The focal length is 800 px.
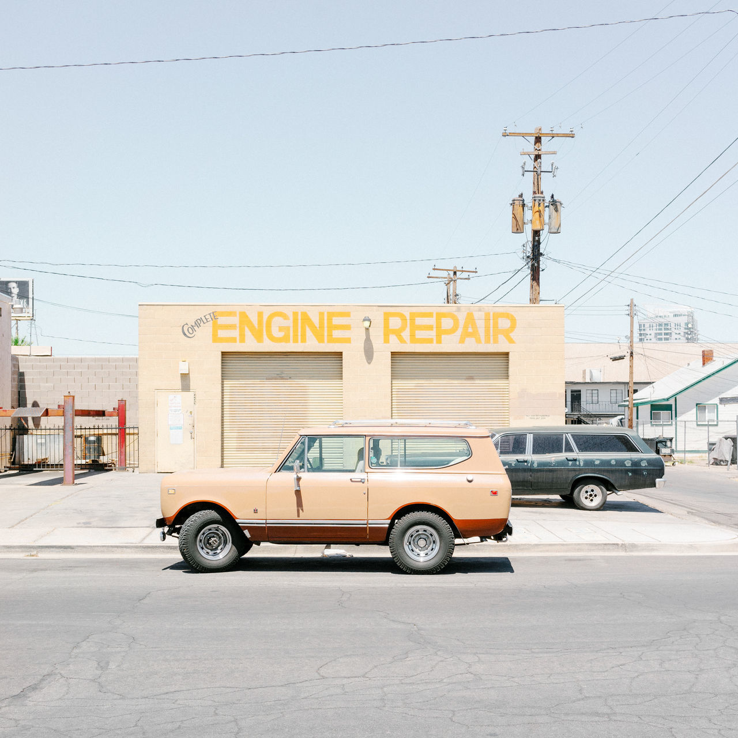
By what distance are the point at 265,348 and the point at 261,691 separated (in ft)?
59.2

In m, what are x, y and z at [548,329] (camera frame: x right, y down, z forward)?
(5.30, -1.17, 23.67)

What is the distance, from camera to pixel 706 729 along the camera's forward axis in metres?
5.00

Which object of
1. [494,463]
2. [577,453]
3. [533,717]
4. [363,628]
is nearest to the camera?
[533,717]

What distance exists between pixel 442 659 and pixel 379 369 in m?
17.1

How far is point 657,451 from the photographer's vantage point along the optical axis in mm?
36344

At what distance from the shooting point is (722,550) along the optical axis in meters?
11.9

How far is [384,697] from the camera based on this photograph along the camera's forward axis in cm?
556

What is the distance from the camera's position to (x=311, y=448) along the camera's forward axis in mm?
10523

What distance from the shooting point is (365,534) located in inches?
405

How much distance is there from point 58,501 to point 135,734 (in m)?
12.9

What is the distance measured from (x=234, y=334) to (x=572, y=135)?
15.3 metres

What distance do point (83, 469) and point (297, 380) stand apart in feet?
25.5

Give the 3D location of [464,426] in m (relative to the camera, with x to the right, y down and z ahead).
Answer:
(1.29, 0.79, 10.83)

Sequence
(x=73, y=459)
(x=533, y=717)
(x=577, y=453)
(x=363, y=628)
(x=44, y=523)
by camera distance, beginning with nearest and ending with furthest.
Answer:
(x=533, y=717)
(x=363, y=628)
(x=44, y=523)
(x=577, y=453)
(x=73, y=459)

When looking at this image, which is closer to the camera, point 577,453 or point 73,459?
point 577,453

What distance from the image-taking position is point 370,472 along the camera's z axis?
10359 millimetres

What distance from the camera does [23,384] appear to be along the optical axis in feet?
91.1

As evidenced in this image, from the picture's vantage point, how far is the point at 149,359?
23.1 m

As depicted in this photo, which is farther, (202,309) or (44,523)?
(202,309)

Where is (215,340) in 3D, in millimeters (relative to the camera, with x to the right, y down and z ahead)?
(-4478, -832, 23281)

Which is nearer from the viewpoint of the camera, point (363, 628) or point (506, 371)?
point (363, 628)

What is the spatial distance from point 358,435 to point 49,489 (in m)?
11.6
